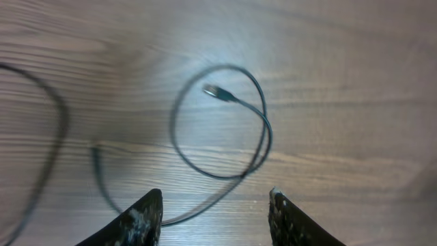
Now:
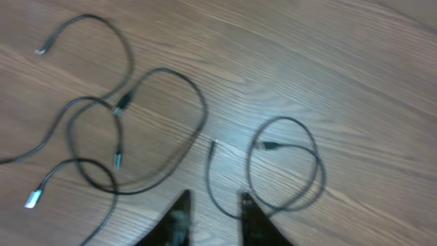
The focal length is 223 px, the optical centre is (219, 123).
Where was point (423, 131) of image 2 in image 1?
[353, 51]
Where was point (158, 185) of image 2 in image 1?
[36, 224]
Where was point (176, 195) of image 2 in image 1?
[68, 226]
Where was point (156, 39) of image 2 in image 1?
out of view
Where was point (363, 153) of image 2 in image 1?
[292, 98]
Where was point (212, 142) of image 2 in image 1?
[94, 146]
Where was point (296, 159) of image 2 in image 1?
[212, 131]
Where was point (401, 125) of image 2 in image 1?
[329, 50]
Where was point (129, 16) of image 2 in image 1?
out of view
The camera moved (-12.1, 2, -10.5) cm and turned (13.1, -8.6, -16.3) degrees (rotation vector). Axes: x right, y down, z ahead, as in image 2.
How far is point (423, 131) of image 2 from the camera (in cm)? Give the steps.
Same point in image 1: (353, 51)
Lens distortion: small
With the camera's turn undone = (353, 51) rotated by (-13.1, 8.6, 16.3) degrees = (408, 147)
Parallax in y = 147 - 131 = 16 px
Pixels from centre = 147 - 123 = 24 px
Depth = (focal length * move down - pixels from centre * move ahead) / parallax = (223 * 2 - 24 * (-10.5)) / 16 = (446 - (-252)) / 16 = 698 / 16 = 43.6 cm
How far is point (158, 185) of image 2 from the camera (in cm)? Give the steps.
Same point in image 1: (36, 224)
Lens distortion: small
With the camera's turn undone = (36, 224) rotated by (-13.1, 8.6, 16.3) degrees = (44, 222)
Parallax in x = 44 - 158 = -114 px
Pixels from centre = 44 - 219 = -175 px
Depth = (focal length * move right - pixels from centre * move ahead) / parallax = (223 * (-12.1) - (-175) * (-10.5)) / (-114) = (-2698.3 - 1837.5) / (-114) = -4535.8 / (-114) = 39.8 cm
